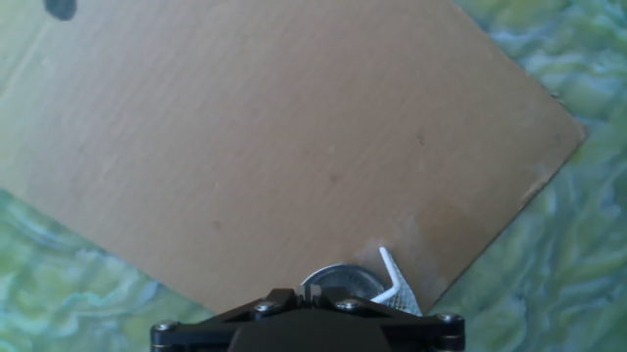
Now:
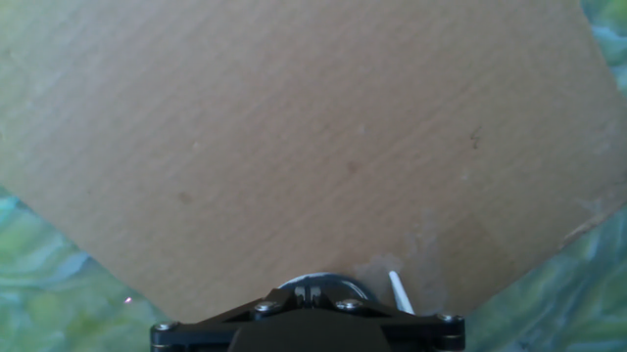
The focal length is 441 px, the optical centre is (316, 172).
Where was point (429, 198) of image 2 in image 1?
[399, 189]
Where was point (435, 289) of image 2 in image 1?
[426, 261]
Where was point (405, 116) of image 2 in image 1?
[362, 132]
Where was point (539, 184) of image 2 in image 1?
[485, 160]
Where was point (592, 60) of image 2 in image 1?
[496, 58]
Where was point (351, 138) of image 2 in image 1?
[326, 157]
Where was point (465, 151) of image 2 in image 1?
[417, 147]
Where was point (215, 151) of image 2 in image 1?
[230, 187]
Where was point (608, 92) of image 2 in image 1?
[518, 78]
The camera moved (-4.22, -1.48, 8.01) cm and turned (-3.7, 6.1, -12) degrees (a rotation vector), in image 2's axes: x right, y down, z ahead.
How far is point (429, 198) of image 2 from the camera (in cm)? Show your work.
In image 1: (399, 189)
Lens distortion: small
With the camera's turn undone = (399, 189) rotated by (3.7, -6.1, 12) degrees = (349, 172)
Disparity in x = 349 - 429 = -80 px
Pixels from centre = 349 - 316 = 33 px
Depth = (focal length * move right - pixels from centre * move ahead) / disparity = (441 * (-4.22) - 33 * 8.01) / (-80) = (-1861.02 - 264.33) / (-80) = -2125.35 / (-80) = 26.6 cm
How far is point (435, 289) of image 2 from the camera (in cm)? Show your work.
In image 1: (426, 261)
Lens distortion: small
With the camera's turn undone = (426, 261) rotated by (3.7, -6.1, 12) degrees = (359, 246)
Disparity in x = 359 - 435 = -76 px
Pixels from centre = 359 - 316 = 43 px
Depth = (focal length * move right - pixels from centre * move ahead) / disparity = (441 * (-4.22) - 43 * 8.01) / (-76) = (-1861.02 - 344.43) / (-76) = -2205.45 / (-76) = 29.0 cm
